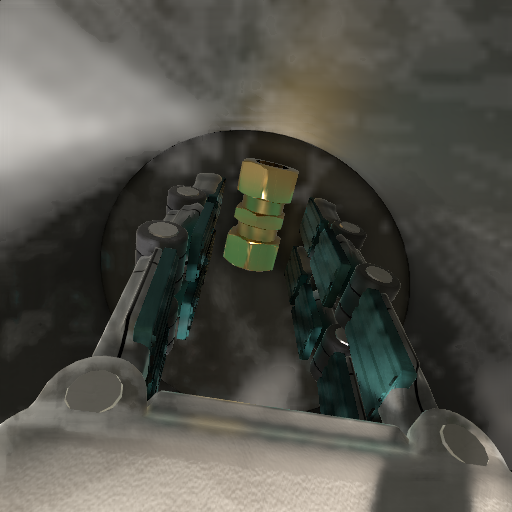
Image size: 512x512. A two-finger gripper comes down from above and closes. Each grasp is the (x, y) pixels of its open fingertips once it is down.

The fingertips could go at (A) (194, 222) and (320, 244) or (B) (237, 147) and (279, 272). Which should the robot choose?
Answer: A

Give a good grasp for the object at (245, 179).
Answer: [[212, 217], [302, 239]]

